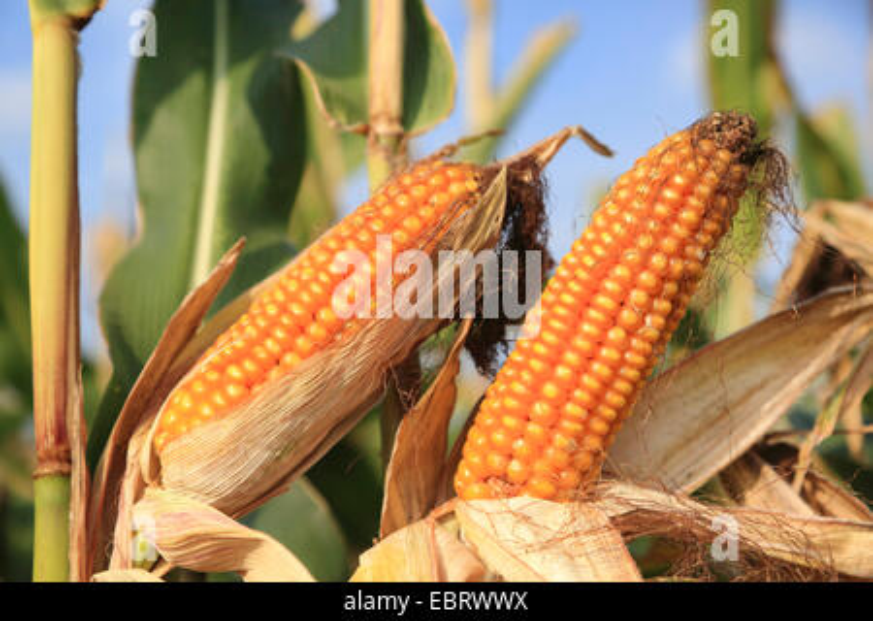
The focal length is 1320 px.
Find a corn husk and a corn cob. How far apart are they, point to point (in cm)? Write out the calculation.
Corn husk: pixel (309, 398), depth ≈ 49.7 cm
Corn cob: pixel (606, 319), depth ≈ 49.4 cm
Offset across the image ≈ 11.5 cm
Depth offset = 49.7 − 49.4 = 0.3 cm
Distance = √(offset across the image² + depth offset²) = √(11.5² + 0.3²) = 11.5 cm
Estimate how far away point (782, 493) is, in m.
0.570
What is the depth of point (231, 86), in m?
0.682
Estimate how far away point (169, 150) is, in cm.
66.0
